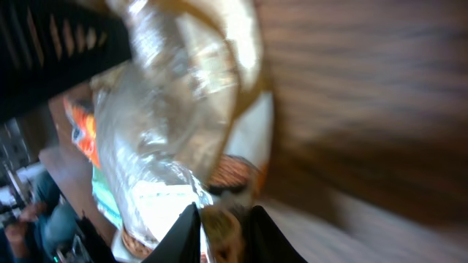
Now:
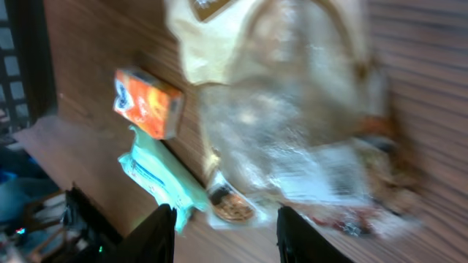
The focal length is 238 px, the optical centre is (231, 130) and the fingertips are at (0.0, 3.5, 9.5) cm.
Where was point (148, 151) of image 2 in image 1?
[103, 186]
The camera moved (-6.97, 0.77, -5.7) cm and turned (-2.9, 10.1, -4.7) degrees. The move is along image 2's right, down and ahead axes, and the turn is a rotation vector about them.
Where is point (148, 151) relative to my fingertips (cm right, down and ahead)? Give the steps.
In image 1: (103, 186)
Lens distortion: small
With the camera's turn undone = (103, 186) rotated by (2.9, -10.1, 4.7) degrees = (40, 166)
Shift in x = 40 - 148 = -108 px
Pixels from centre = 40 - 231 = -191 px
Depth = (focal length × move right - pixels from centre × move ahead) / shift = (238 × (-6.97) - (-191) × (-5.7)) / (-108) = (-1658.86 - 1088.7) / (-108) = -2747.56 / (-108) = 25.4 cm
Right of the camera = (x - centre x) × depth / focal length = (148 - 231) × 25.4 / 238 = -8.9 cm
Down from the camera = (y - centre y) × depth / focal length = (151 - 130) × 25.4 / 238 = 2.2 cm
Offset = (right, down, depth) - fingertips = (-8.9, 2.2, 25.4) - (0.0, 3.5, 9.5) = (-8.9, -1.3, 15.9) cm
Is that point where the fingertips would close? no
